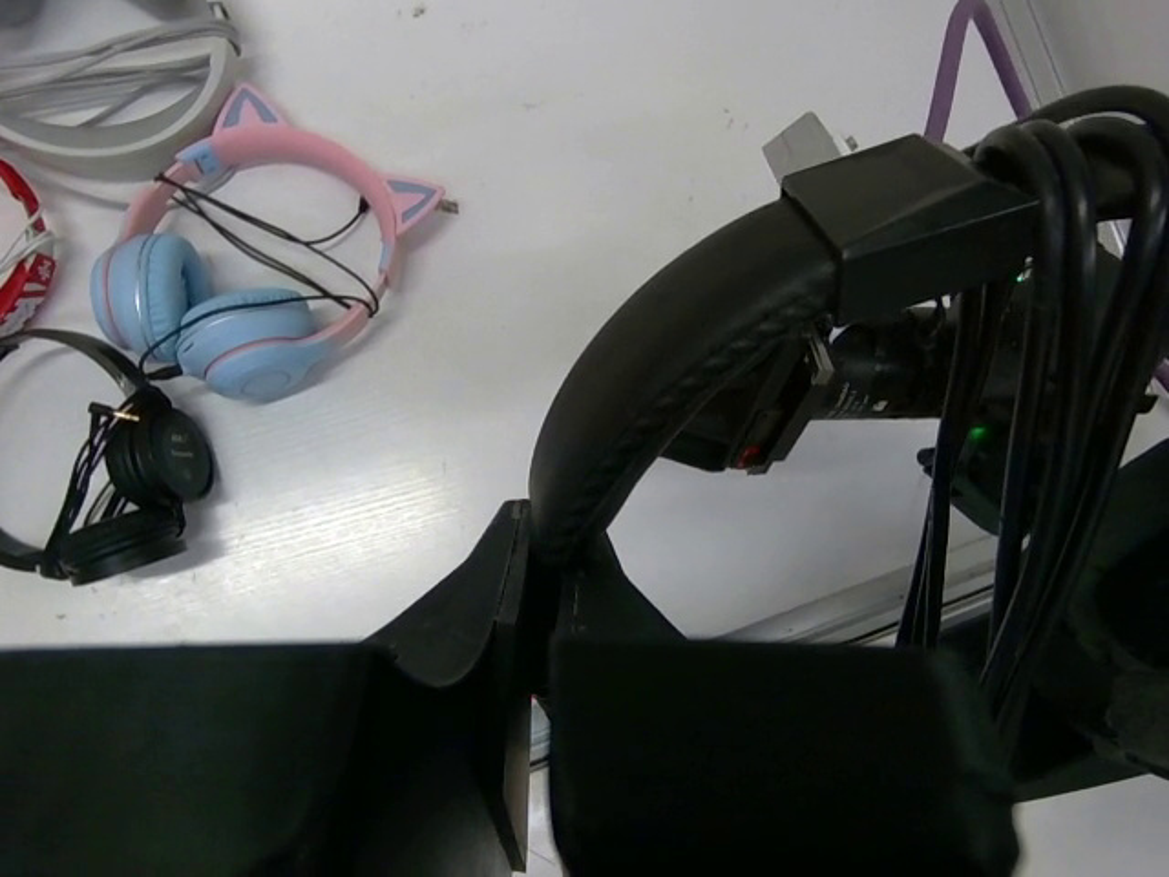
<question>To move the padded ear cup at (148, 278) to the centre of the picture, should it be slid right or left?</question>
<answer>Right</answer>
<question>If the photo is trimmed a little at a time from the bottom, which of the padded ear cup or the headphones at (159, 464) gets cut off first?</question>
<answer>The headphones</answer>
<question>Which way must the camera pan, right or left, for the headphones to leave the frame without ever passing the middle?</question>
<answer>Right</answer>
